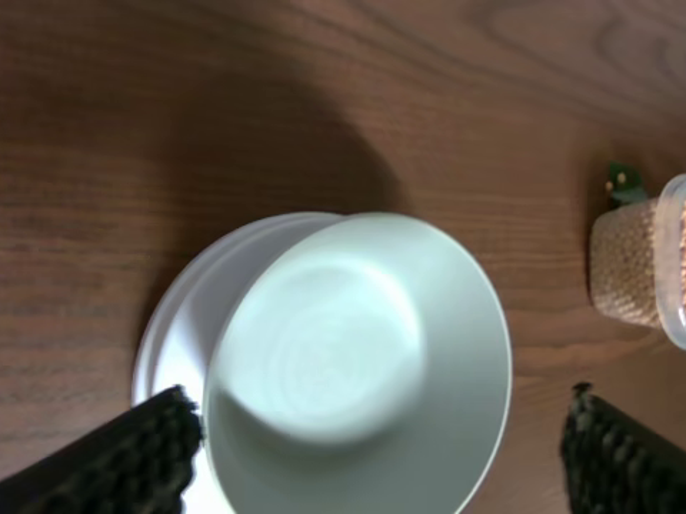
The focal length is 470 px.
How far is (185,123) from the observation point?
0.702 ft

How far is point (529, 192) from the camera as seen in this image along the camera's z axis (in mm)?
313

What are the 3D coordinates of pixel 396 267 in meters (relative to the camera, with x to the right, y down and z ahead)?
(0.023, 0.005, 0.196)

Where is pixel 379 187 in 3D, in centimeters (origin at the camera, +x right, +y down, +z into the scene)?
(2.1, -3.9, 25.8)

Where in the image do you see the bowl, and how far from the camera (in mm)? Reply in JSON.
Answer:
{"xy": [352, 363], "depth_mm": 201}

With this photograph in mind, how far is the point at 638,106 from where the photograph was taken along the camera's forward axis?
14.99 inches

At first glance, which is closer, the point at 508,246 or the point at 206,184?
the point at 206,184

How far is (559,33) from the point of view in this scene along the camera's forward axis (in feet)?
1.099

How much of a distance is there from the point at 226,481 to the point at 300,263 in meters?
0.083

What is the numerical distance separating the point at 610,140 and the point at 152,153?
0.341 m

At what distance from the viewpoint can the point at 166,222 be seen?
209 millimetres

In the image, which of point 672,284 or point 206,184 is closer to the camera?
point 206,184

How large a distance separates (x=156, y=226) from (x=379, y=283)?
9.9 centimetres

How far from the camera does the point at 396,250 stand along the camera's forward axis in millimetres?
183

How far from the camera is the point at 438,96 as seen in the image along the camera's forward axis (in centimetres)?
27.9

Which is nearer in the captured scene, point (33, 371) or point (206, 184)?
point (33, 371)

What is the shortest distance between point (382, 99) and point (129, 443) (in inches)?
8.89

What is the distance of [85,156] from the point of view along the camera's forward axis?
196 mm
